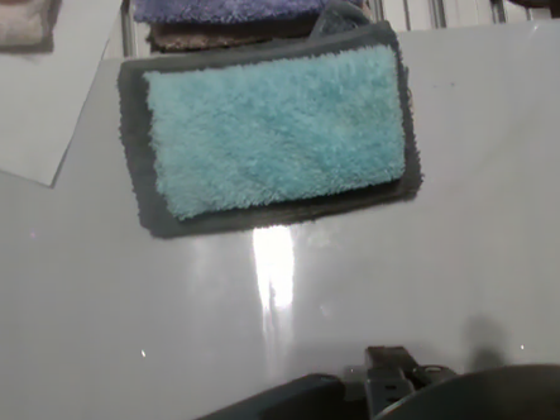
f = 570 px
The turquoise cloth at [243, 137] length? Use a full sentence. The estimate for the length of the turquoise cloth at [243, 137] is 145 mm.
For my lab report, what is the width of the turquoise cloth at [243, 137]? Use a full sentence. Edge to edge, the turquoise cloth at [243, 137] spans 82 mm.
